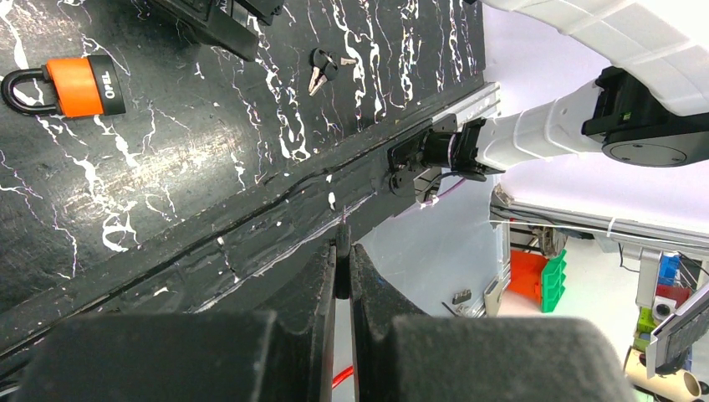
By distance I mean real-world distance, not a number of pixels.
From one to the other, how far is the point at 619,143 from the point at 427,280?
1.590 feet

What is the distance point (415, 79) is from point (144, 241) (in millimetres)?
465

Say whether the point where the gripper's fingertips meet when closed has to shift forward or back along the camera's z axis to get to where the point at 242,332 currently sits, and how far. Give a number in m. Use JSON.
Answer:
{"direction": "back", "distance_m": 0.116}

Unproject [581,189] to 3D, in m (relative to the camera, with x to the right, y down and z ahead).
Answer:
(0.500, -0.032, 0.767)

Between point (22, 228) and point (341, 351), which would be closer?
point (22, 228)

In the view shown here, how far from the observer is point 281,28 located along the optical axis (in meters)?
0.408

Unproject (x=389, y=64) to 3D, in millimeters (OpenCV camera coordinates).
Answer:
(62, -211, 544)

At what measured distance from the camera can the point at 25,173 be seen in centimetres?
27.7

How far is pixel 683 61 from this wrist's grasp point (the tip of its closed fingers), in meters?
0.244

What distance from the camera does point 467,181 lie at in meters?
0.778

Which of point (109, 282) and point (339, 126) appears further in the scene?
point (339, 126)

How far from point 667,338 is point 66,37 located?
3.092 ft

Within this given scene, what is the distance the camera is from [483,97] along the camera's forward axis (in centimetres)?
76.3

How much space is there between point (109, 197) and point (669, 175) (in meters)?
0.862

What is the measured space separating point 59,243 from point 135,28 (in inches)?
7.64

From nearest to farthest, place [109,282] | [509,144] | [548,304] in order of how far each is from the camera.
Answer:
[109,282] → [509,144] → [548,304]

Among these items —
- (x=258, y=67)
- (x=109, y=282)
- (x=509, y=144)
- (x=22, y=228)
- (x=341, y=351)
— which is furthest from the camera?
(x=341, y=351)

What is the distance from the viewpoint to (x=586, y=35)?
0.225m

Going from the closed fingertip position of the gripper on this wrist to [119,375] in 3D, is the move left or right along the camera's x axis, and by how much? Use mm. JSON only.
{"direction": "left", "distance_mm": 17}

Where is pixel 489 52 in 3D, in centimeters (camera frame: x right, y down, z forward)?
(29.8, -32.0, 75.6)

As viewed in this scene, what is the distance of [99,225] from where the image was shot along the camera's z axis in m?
0.317

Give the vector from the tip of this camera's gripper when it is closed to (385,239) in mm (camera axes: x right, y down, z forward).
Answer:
(65, 41, 461)

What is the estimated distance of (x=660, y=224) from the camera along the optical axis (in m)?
0.692

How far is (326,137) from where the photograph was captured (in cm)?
48.3

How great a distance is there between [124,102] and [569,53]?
28.59 inches

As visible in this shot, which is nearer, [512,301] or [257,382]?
[257,382]

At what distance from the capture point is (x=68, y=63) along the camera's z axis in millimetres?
269
